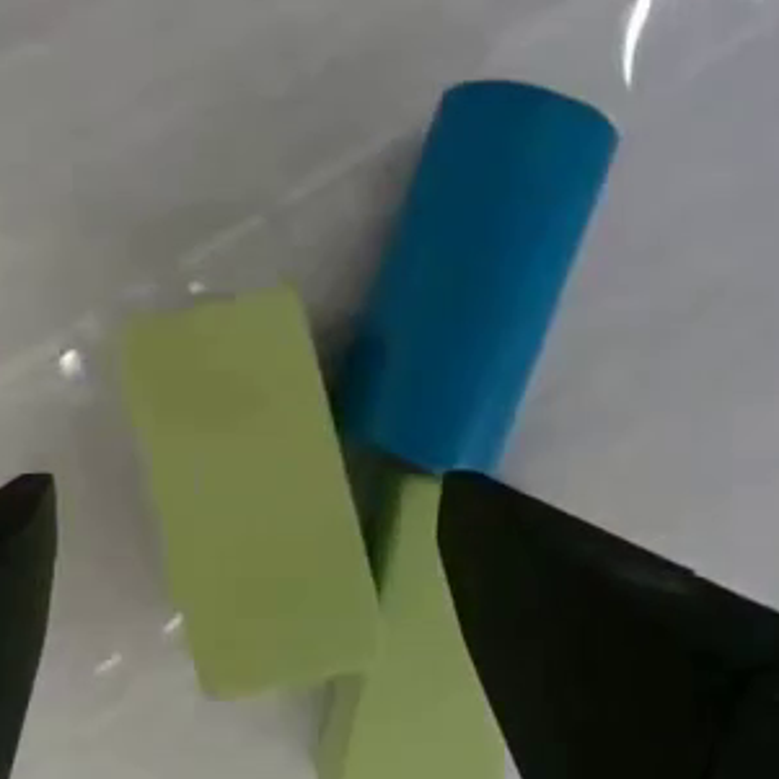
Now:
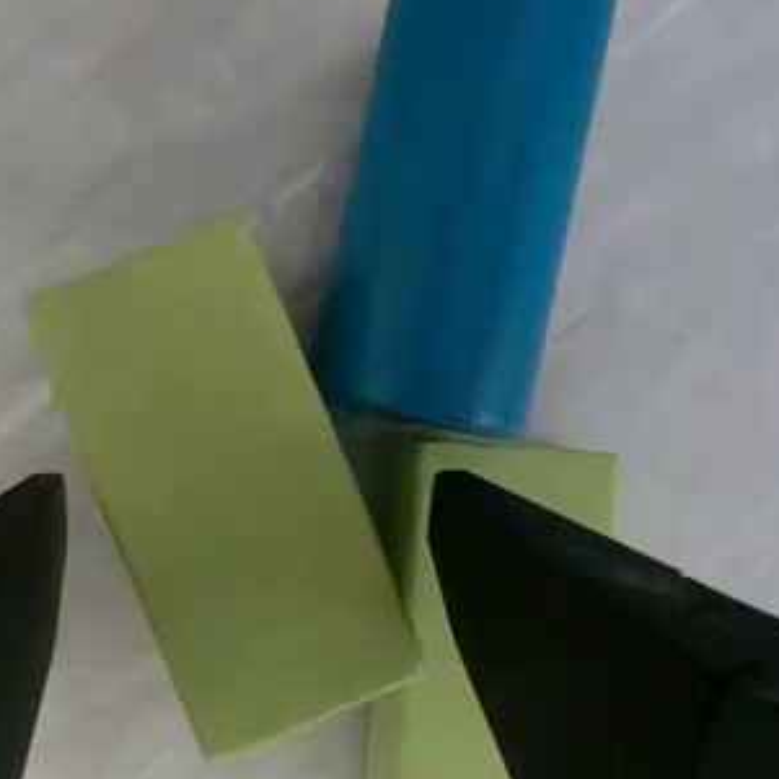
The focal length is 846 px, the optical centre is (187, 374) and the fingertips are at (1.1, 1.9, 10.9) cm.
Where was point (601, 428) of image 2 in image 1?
[557, 478]
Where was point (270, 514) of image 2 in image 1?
[282, 521]
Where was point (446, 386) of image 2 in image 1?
[436, 436]
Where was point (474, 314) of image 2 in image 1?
[466, 383]
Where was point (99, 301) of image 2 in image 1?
[168, 342]
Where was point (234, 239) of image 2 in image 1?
[286, 303]
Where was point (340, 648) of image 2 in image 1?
[323, 629]
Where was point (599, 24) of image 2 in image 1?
[598, 163]
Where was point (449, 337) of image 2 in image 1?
[443, 399]
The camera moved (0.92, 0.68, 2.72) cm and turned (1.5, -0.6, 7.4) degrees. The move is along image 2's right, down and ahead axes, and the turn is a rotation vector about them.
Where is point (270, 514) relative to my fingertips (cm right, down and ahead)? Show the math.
Same point in image 1: (282, 521)
Lens distortion: small
Corrected for the turn = (282, 521) rotated by (-1.5, 0.6, -7.4) degrees = (311, 530)
Shift in x = 311 - 270 = 41 px
Pixels from centre = 311 - 187 = 124 px
Depth = (focal length * move right - pixels from centre * move ahead) / shift = (846 * 0.92 - 124 * 2.72) / 41 = (778.32 - 337.28) / 41 = 441.04 / 41 = 10.8 cm
Right of the camera = (x - centre x) * depth / focal length = (270 - 187) * 10.8 / 846 = 1.1 cm
Down from the camera = (y - centre y) * depth / focal length = (514 - 374) * 10.8 / 846 = 1.8 cm
Offset = (right, down, depth) - fingertips = (1.1, 1.8, 10.8) - (1.1, 1.9, 10.9) = (0.0, -0.1, -0.1) cm
Would the fingertips close on that exact spot? yes
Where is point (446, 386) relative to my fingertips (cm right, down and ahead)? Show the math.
Same point in image 1: (436, 436)
Lens distortion: small
Corrected for the turn = (436, 436) rotated by (-1.5, 0.6, -7.4) degrees = (453, 425)
Shift in y = 425 - 386 = 39 px
Pixels from centre = 425 - 374 = 51 px
Depth = (focal length * move down - pixels from centre * move ahead) / shift = (846 * 0.68 - 51 * 2.72) / 39 = (575.28 - 138.72) / 39 = 436.56 / 39 = 11.2 cm
Right of the camera = (x - centre x) * depth / focal length = (446 - 187) * 11.2 / 846 = 3.4 cm
Down from the camera = (y - centre y) * depth / focal length = (386 - 374) * 11.2 / 846 = 0.2 cm
Offset = (right, down, depth) - fingertips = (3.4, 0.2, 11.2) - (1.1, 1.9, 10.9) = (2.3, -1.7, 0.3) cm
Would the fingertips close on that exact spot? maybe
